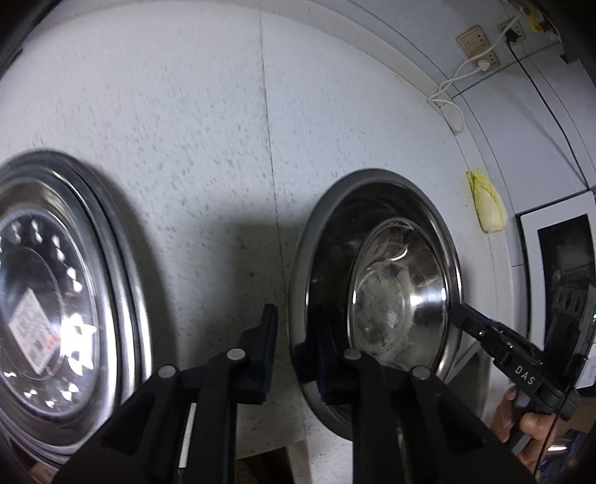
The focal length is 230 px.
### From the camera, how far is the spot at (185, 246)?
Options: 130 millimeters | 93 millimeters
130 millimeters

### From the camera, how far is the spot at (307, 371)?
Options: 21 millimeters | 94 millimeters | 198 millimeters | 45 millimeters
94 millimeters

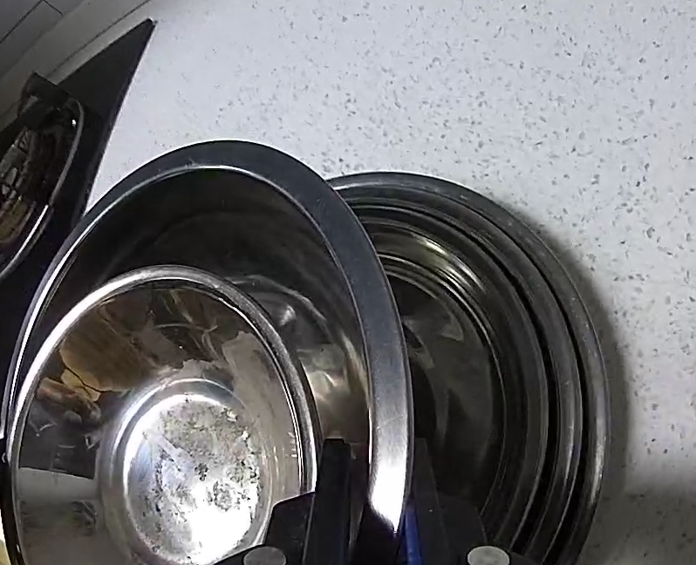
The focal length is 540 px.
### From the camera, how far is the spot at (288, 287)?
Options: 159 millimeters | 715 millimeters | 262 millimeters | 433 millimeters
159 millimeters

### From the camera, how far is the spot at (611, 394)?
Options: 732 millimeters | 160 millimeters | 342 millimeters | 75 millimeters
160 millimeters

